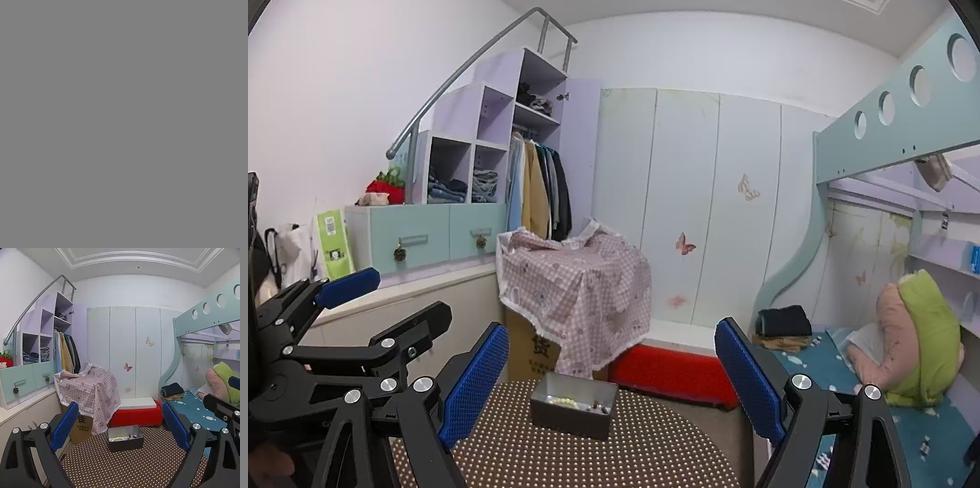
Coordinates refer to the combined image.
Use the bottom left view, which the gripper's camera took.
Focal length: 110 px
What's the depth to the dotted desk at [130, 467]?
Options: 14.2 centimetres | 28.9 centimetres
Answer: 28.9 centimetres
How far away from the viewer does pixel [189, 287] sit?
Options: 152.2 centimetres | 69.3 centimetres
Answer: 152.2 centimetres
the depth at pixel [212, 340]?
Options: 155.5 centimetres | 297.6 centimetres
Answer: 155.5 centimetres
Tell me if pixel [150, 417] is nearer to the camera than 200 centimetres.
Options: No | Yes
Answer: Yes
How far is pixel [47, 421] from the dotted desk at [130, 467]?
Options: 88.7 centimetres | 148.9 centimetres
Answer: 88.7 centimetres
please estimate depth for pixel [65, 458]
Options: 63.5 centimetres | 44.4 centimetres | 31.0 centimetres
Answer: 31.0 centimetres
